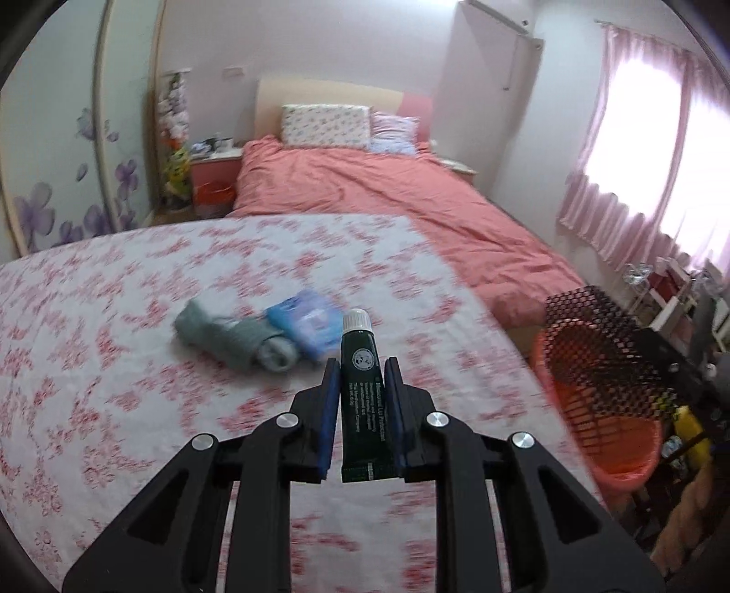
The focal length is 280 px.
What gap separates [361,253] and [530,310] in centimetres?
69.5

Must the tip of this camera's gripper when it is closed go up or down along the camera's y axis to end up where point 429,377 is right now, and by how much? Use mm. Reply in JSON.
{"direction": "down", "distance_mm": 35}

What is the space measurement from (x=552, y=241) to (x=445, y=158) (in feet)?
4.404

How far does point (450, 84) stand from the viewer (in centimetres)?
198.0

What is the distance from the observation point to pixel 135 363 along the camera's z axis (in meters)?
0.181

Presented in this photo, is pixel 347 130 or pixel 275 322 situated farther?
pixel 347 130

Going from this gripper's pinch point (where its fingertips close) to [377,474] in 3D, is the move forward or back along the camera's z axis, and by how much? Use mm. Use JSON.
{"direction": "back", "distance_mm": 43}

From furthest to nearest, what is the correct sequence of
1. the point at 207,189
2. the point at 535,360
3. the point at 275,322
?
the point at 207,189 → the point at 535,360 → the point at 275,322

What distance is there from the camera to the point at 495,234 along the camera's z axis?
3.827 ft

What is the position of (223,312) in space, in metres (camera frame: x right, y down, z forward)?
(-0.136, 0.014, 0.248)

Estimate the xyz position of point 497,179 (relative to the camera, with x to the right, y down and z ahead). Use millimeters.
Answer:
(1567, -1391, 2825)

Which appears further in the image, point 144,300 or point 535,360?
point 535,360

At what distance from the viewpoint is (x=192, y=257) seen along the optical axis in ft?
1.000

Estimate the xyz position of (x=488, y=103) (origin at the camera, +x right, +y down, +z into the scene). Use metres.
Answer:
(1.290, -2.005, 2.179)

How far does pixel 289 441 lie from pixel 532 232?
309.7 cm

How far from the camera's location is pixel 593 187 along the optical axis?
1.677m

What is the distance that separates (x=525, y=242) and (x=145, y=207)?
8.315ft

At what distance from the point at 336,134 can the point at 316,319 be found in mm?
2012

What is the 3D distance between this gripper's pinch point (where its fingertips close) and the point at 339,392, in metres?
0.030

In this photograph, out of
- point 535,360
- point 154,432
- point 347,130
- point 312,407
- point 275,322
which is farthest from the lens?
point 347,130

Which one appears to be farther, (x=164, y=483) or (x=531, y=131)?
(x=531, y=131)

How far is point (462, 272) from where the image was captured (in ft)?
2.746

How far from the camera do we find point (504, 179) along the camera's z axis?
2732mm

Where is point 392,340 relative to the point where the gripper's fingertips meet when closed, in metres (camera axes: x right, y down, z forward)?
(0.027, 0.005, 0.129)

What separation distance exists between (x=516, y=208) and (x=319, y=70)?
94.15 inches

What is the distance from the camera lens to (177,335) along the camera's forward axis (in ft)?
0.709

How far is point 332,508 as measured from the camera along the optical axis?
0.140m
